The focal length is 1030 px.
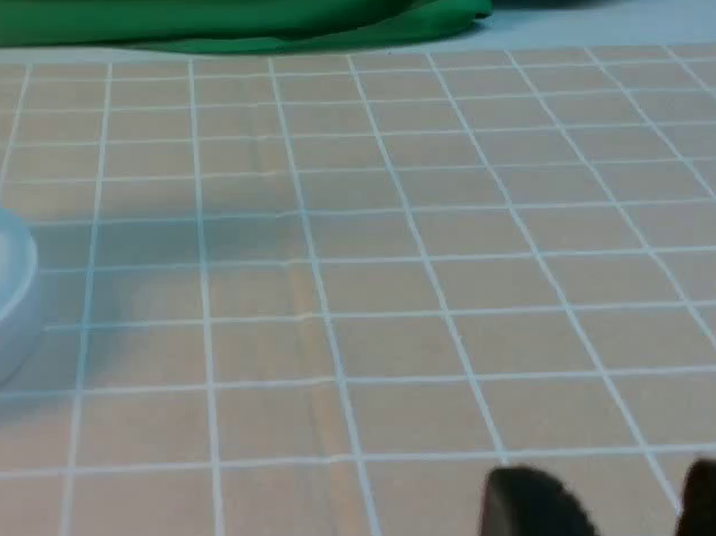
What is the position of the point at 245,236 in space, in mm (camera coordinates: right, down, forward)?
(-49, -14, 452)

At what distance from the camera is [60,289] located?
41.0cm

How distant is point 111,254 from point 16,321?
78mm

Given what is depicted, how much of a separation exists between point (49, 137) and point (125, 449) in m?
0.229

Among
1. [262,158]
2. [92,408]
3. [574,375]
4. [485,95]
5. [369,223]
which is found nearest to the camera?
[92,408]

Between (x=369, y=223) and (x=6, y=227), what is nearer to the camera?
(x=6, y=227)

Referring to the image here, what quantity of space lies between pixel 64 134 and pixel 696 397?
1.052 feet

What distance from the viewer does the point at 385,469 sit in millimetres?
345

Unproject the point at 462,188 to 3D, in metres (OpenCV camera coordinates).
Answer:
(0.049, -0.038, 0.497)

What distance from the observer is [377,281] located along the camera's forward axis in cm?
43.1

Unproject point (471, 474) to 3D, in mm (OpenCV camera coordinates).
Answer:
(37, 68, 347)

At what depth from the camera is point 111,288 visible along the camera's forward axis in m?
0.414

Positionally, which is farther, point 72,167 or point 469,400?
point 72,167

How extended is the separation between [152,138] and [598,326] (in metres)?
0.240

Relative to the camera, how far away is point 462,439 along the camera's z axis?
0.360m

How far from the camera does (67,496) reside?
1.055 ft

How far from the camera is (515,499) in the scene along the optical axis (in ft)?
0.367

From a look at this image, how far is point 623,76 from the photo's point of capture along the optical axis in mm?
610

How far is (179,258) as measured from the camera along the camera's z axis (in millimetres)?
434

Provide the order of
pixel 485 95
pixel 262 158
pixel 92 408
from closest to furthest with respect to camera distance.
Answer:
pixel 92 408 < pixel 262 158 < pixel 485 95

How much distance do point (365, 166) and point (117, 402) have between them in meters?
0.201

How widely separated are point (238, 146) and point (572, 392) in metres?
0.219

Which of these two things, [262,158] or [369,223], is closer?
[369,223]
